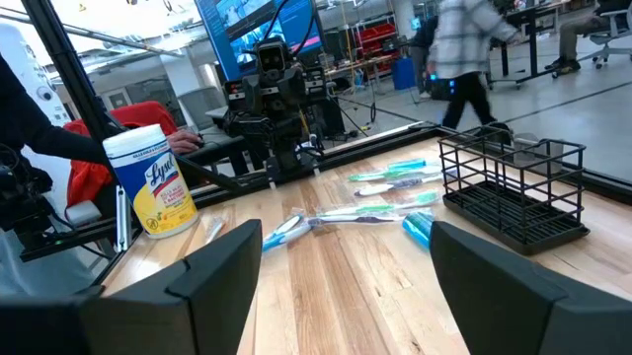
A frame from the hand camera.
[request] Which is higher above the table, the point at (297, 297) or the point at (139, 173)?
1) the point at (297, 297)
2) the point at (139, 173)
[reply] 2) the point at (139, 173)
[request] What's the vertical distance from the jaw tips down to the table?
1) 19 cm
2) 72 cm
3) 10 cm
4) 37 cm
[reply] 1) 19 cm
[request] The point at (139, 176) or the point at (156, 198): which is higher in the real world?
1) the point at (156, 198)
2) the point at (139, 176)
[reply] 2) the point at (139, 176)
